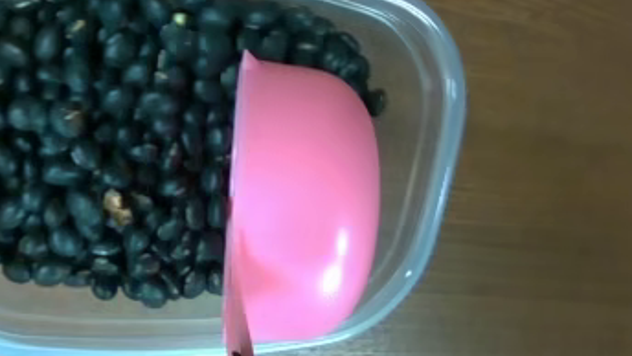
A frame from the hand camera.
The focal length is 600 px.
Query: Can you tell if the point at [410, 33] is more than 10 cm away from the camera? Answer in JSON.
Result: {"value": true}
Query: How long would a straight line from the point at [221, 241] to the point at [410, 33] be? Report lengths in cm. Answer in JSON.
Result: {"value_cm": 8.6}
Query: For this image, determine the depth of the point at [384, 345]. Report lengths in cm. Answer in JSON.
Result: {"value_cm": 31.0}
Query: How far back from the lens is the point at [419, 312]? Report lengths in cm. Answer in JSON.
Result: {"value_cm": 31.3}
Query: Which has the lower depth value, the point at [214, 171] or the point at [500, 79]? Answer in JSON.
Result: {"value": "point at [214, 171]"}
